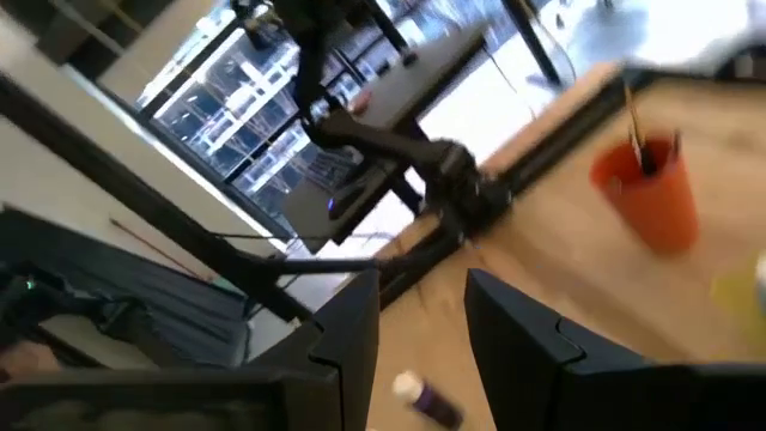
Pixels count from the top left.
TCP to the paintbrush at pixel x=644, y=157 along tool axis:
0.31 meters
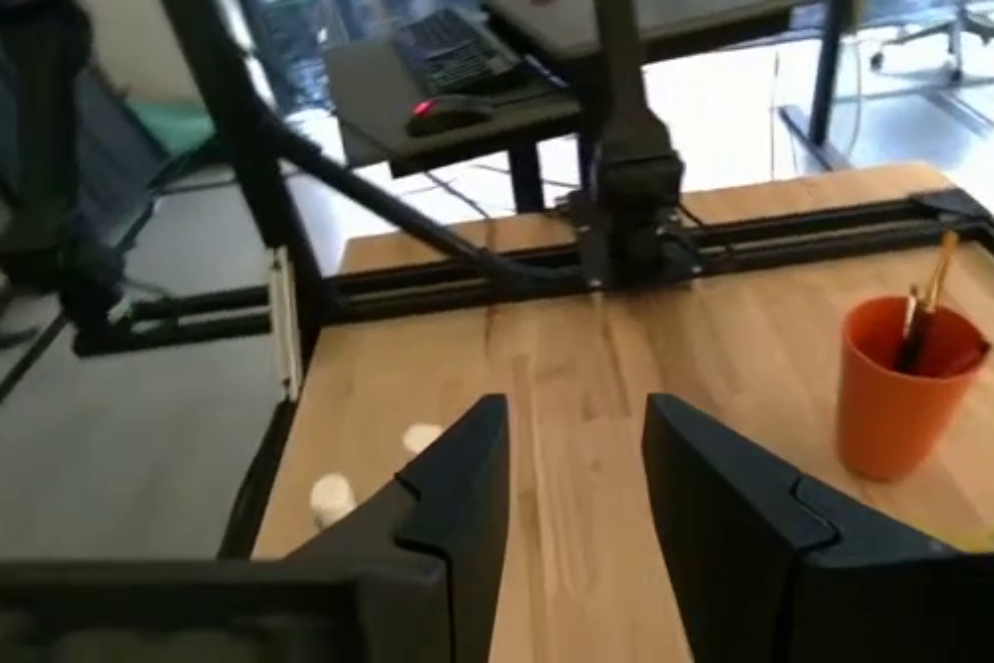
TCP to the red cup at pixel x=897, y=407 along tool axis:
0.27 meters
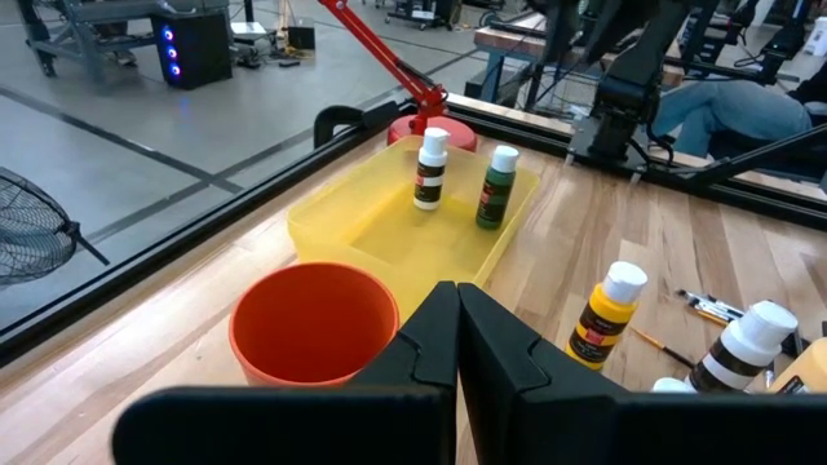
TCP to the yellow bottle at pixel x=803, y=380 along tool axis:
0.09 meters
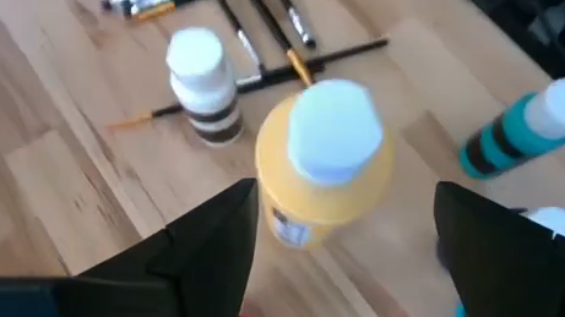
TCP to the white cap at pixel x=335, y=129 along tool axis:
0.01 meters
